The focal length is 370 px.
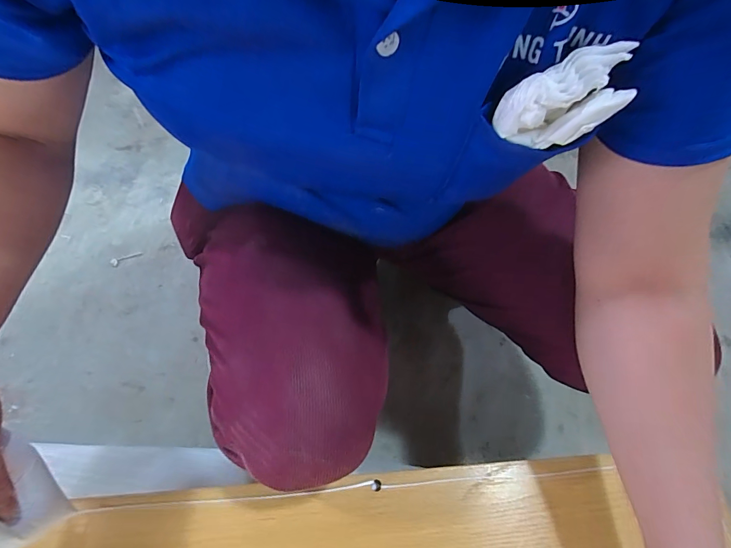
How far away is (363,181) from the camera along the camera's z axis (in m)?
0.27

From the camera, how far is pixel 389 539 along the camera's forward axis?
0.33m

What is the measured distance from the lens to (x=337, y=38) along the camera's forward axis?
6.98 inches

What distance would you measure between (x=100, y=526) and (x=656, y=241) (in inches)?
19.34

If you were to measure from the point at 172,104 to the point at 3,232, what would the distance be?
7.77 inches

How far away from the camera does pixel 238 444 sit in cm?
27.2

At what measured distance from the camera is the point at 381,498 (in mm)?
342

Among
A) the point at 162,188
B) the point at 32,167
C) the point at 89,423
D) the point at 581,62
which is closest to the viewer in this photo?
the point at 581,62

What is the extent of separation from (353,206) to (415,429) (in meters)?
0.37

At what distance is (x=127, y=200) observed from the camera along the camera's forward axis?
2.450 feet

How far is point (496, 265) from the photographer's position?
15.59 inches

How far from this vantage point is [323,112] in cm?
21.0

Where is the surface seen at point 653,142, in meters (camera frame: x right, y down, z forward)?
(0.158, -0.072, 0.204)

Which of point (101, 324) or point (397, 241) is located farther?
point (101, 324)

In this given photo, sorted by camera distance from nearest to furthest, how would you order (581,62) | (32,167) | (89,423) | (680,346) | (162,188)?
(581,62)
(680,346)
(32,167)
(89,423)
(162,188)

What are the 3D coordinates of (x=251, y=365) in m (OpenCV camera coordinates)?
(-0.084, 0.068, 0.274)

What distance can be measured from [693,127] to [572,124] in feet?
0.24

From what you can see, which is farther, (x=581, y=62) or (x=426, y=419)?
(x=426, y=419)

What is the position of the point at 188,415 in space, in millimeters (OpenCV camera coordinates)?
(-266, 213, 560)

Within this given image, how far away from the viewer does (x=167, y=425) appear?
1.812 ft

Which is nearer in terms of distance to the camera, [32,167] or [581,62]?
[581,62]

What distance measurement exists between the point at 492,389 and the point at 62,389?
0.66m

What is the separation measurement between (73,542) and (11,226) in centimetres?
26.7
